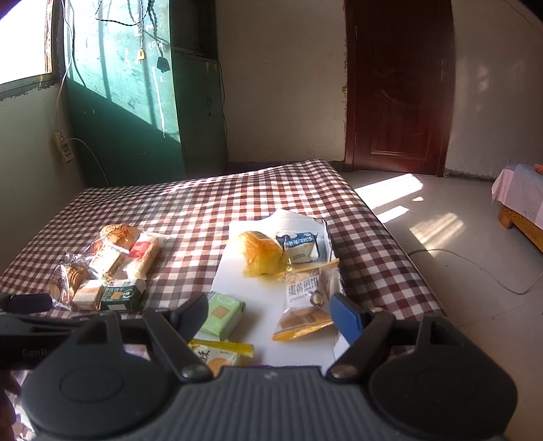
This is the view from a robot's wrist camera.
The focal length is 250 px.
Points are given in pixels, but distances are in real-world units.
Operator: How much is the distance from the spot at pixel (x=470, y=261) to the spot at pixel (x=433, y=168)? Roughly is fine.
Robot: 113 cm
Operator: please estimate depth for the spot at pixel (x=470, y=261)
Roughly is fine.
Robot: Around 95 cm.
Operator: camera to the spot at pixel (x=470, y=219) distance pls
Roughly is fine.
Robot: Around 124 cm.
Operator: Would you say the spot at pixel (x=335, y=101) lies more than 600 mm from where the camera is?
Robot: yes
